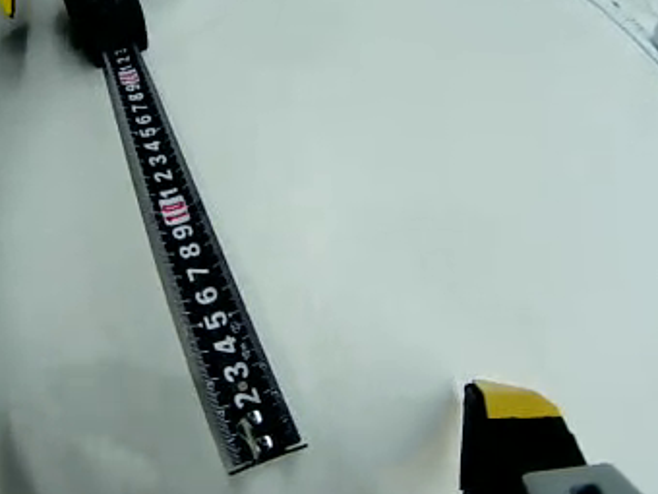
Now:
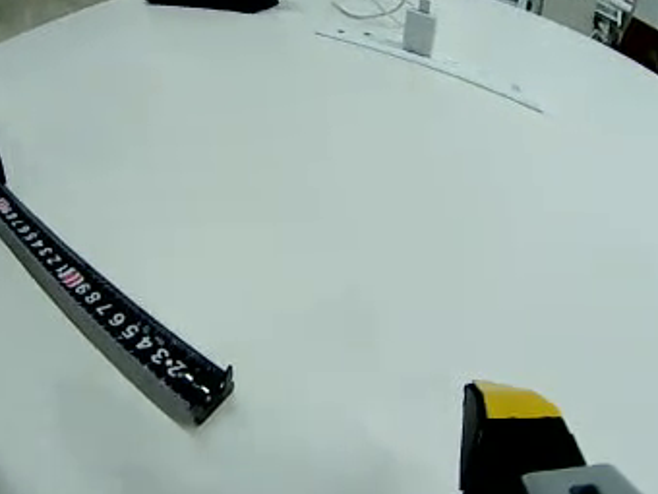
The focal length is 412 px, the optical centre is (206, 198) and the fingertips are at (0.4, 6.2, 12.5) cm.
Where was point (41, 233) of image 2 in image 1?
[162, 132]
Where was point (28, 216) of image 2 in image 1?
[154, 101]
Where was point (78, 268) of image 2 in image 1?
[188, 199]
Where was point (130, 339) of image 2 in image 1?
[211, 333]
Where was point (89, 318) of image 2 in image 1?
[174, 281]
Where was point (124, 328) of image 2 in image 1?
[211, 312]
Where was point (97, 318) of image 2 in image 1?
[183, 286]
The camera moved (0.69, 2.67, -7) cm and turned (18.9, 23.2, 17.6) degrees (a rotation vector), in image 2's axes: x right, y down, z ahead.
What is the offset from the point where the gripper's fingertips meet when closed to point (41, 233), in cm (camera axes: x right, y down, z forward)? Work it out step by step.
Same point in image 1: (162, 132)
Lens distortion: small
Without the rotation = (162, 132) rotated by (-18.9, -23.2, -17.6) degrees = (-24, 317)
Parallax in y = 317 − 233 = 84 px
Pixels from centre = 317 − 198 = 119 px
Depth = (focal length × move down − pixels from centre × move ahead) / parallax = (412 × 2.67 − 119 × (-7)) / 84 = (1100.04 − (-833)) / 84 = 1933.04 / 84 = 23.0 cm
Right of the camera ≈ -9.8 cm
Down from the camera ≈ 2.1 cm
From the fingertips = (right, down, depth) − fingertips = (-9.8, 2.1, 23.0) − (0.4, 6.2, 12.5) = (-10.2, -4.1, 10.5) cm
Between the fingers? no
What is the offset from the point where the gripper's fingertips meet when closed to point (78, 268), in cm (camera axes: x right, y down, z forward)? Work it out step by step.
Same point in image 1: (188, 199)
Lens distortion: small
Without the rotation = (188, 199) rotated by (-18.9, -23.2, -17.6) degrees = (27, 384)
Parallax in y = 384 − 268 = 116 px
Pixels from centre = 384 − 198 = 186 px
Depth = (focal length × move down − pixels from centre × move ahead) / parallax = (412 × 2.67 − 186 × (-7)) / 116 = (1100.04 − (-1302)) / 116 = 2402.04 / 116 = 20.7 cm
Right of the camera ≈ -6.7 cm
Down from the camera ≈ 3.7 cm
From the fingertips = (right, down, depth) − fingertips = (-6.7, 3.7, 20.7) − (0.4, 6.2, 12.5) = (-7.1, -2.5, 8.2) cm
Between the fingers? no
